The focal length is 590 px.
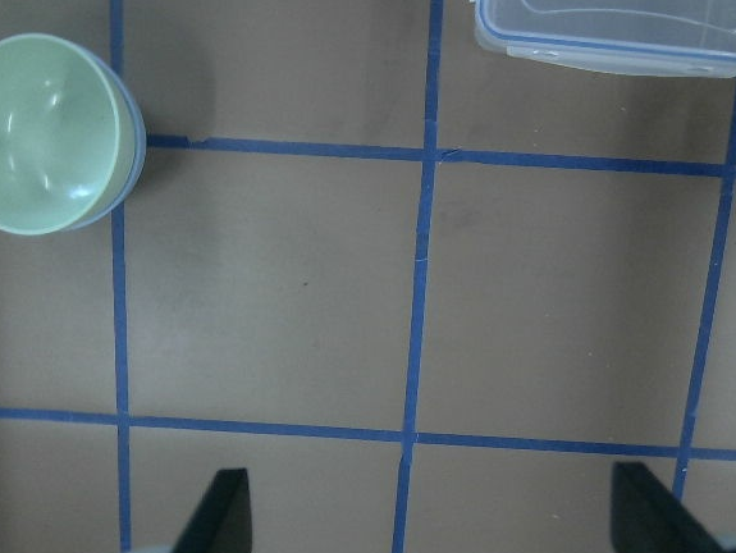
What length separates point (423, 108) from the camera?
458 mm

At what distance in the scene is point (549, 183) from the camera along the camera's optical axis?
465 mm

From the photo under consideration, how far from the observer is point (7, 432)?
1.698 feet

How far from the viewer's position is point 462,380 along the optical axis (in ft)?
1.624

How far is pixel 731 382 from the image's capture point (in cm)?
49.0

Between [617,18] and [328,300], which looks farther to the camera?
[328,300]

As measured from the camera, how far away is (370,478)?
0.516m

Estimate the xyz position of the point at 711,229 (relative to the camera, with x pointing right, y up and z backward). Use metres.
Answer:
(0.274, 0.037, -0.467)

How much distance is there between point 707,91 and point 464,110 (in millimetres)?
187

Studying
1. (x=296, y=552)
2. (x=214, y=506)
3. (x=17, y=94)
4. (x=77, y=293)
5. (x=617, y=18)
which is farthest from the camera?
(x=296, y=552)

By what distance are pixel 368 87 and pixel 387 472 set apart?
0.320 meters

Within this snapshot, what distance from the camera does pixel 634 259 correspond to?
0.473 meters

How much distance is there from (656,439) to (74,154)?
0.530 metres

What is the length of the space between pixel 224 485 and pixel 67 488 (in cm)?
47.2

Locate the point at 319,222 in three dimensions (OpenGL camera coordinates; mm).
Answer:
(-39, 44, -477)

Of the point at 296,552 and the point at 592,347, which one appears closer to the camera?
the point at 592,347

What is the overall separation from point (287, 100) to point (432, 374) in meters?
0.249

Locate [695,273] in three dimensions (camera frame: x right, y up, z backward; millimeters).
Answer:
(265, 3, -474)

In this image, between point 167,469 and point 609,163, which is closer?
point 609,163

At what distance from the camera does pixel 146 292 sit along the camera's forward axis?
49.2 cm

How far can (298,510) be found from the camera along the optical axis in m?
0.525

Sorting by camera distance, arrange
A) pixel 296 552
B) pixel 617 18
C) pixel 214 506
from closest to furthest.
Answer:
1. pixel 214 506
2. pixel 617 18
3. pixel 296 552

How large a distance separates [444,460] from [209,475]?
20.3 centimetres
